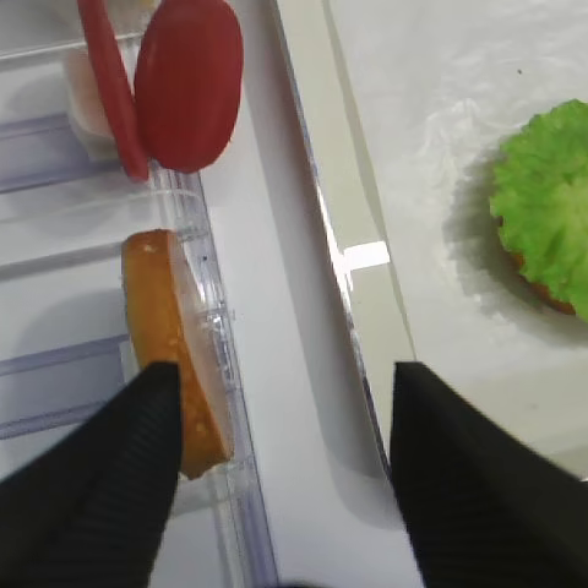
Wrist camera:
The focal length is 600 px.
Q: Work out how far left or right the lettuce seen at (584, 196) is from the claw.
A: Right 14.9 cm
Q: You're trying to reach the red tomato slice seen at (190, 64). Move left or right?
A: Left
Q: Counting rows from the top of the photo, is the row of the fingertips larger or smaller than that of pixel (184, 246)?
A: Larger
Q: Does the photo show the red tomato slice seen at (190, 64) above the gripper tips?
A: Yes
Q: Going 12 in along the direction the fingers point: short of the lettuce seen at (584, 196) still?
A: No
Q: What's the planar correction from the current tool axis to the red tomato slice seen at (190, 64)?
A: Left 4.0 cm / up 5.7 cm
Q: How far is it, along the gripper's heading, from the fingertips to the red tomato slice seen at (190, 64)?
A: ~16.8 cm
